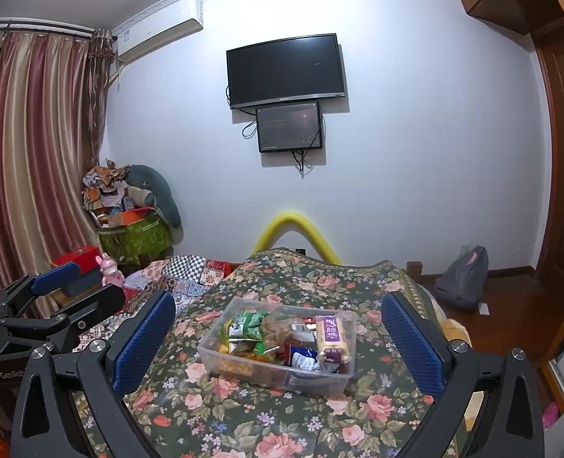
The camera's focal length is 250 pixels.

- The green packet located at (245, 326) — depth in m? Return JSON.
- {"answer_m": 0.368}
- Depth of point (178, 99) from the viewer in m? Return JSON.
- {"answer_m": 1.537}
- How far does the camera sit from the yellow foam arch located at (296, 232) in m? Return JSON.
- {"answer_m": 1.649}
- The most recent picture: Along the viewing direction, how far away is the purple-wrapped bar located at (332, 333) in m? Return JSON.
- {"answer_m": 0.348}
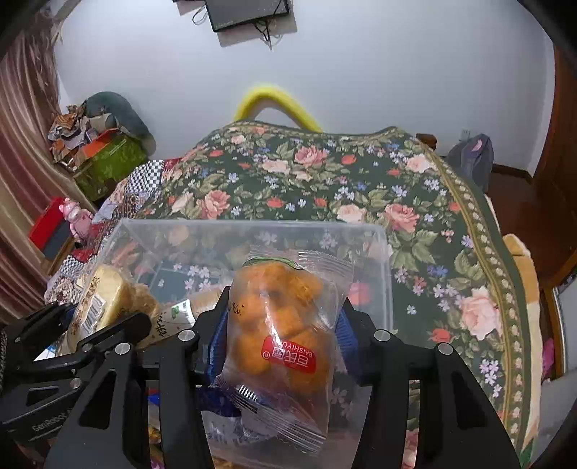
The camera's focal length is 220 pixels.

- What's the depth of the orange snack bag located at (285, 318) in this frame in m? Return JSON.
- {"answer_m": 0.082}
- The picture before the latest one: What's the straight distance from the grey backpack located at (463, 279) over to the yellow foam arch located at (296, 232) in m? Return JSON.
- {"answer_m": 1.129}
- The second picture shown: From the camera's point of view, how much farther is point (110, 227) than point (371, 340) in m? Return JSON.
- {"answer_m": 0.596}
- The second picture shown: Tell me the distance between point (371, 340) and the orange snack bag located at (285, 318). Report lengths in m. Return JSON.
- {"answer_m": 0.034}
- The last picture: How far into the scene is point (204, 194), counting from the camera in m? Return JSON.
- {"answer_m": 0.323}
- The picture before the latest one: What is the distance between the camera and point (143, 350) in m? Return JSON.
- {"answer_m": 0.072}
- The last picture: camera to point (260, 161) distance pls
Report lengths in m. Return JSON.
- {"answer_m": 0.395}
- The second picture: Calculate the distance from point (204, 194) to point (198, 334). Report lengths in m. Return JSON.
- {"answer_m": 0.283}
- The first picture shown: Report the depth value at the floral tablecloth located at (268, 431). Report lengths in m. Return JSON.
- {"answer_m": 0.270}
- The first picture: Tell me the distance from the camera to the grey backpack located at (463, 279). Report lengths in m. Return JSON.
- {"answer_m": 1.142}
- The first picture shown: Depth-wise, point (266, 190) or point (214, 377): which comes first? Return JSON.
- {"answer": "point (214, 377)"}
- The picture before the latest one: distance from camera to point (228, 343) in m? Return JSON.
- {"answer_m": 0.376}
